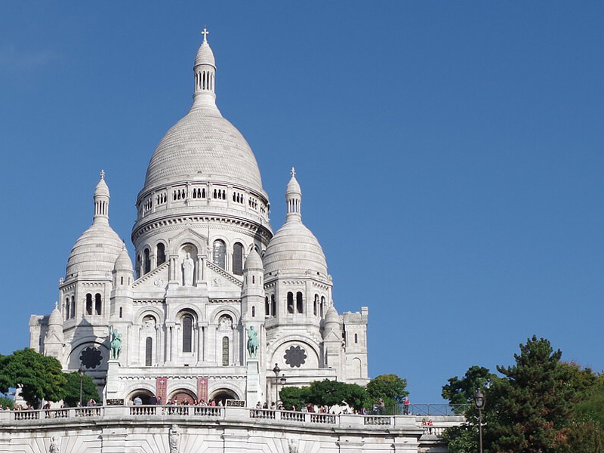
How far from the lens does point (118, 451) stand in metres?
43.4

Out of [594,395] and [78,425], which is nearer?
[78,425]

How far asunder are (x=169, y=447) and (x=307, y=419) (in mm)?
5048

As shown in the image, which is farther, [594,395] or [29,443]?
[594,395]

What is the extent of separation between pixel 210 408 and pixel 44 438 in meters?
5.27

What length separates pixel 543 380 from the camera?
4718 centimetres

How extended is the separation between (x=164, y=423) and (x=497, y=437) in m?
10.8

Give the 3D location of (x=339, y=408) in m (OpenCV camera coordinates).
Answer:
(2.03, 9.97, 78.77)

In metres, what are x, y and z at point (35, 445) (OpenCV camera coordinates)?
(-8.29, 6.81, 44.42)

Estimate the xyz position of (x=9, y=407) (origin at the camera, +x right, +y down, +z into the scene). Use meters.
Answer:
(-12.44, 7.69, 60.54)

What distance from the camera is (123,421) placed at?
43811 mm

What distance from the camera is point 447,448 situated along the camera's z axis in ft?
156

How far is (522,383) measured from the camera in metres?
47.5

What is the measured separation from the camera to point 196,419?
43.9 meters

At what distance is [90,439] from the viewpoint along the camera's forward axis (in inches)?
1731

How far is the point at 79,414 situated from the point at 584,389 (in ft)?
64.8

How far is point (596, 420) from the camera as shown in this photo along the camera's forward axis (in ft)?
160

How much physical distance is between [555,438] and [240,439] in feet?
32.8

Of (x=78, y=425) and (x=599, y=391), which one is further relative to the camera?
(x=599, y=391)

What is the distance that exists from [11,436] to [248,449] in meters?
7.54

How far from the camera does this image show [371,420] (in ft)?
154
